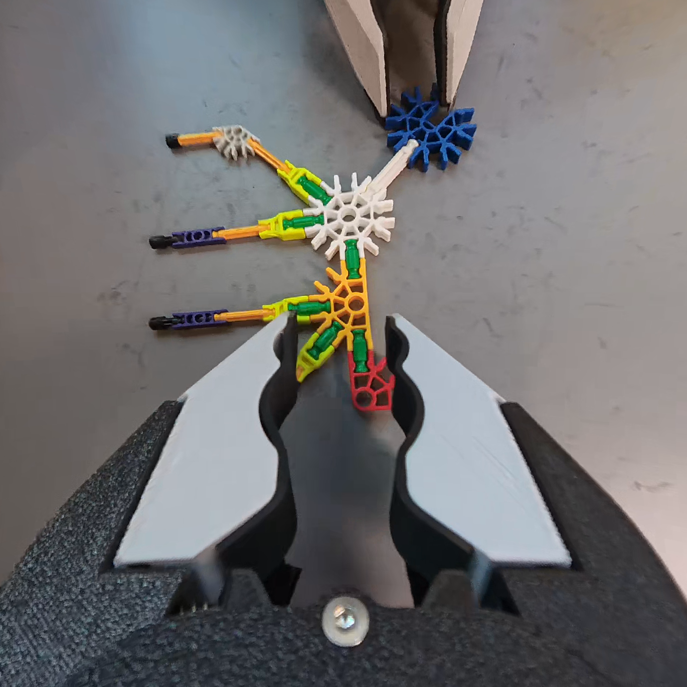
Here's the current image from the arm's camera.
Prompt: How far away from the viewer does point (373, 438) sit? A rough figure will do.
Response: 0.16 metres

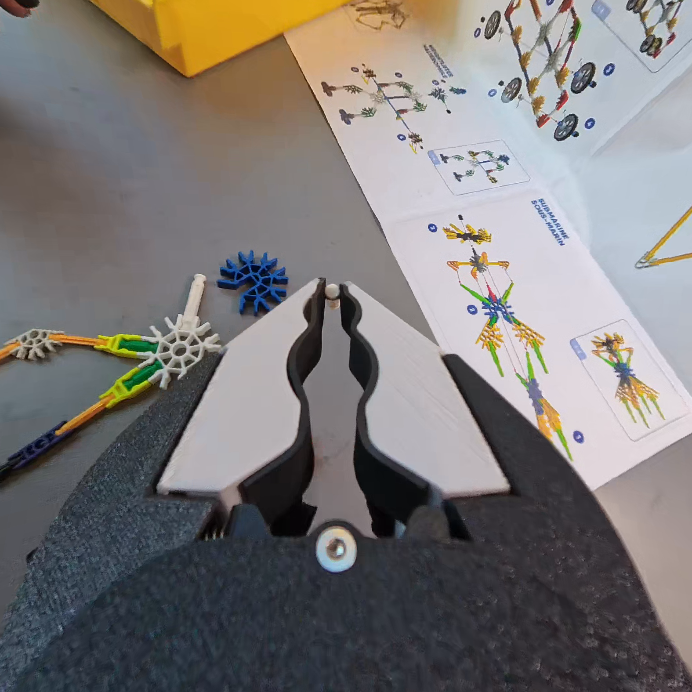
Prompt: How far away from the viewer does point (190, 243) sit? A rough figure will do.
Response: 0.19 metres

